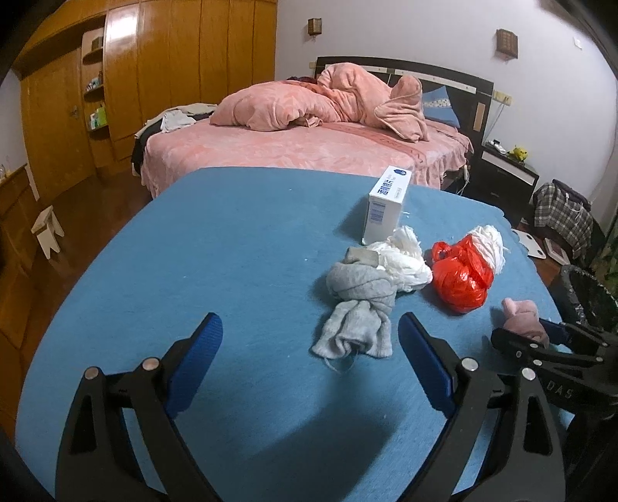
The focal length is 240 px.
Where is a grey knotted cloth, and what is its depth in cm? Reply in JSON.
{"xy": [359, 323], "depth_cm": 13.8}
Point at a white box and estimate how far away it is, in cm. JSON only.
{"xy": [387, 195], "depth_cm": 20.2}
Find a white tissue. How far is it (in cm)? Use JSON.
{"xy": [400, 253], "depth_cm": 18.1}
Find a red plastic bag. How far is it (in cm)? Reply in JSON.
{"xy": [462, 274], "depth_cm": 15.9}
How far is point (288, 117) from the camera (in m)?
0.780
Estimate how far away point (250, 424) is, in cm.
10.7
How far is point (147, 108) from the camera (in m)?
1.784
